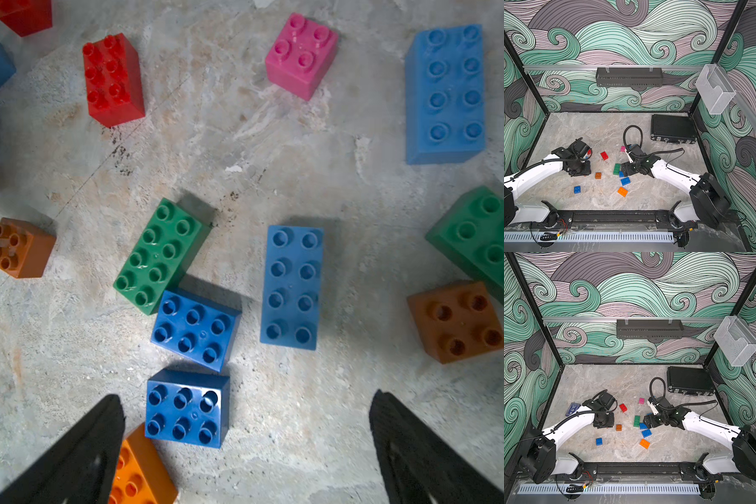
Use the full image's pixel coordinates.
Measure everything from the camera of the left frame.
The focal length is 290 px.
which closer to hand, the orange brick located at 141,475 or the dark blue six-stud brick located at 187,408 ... The dark blue six-stud brick
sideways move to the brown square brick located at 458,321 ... 112 mm to the right
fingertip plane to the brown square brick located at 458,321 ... 54 mm
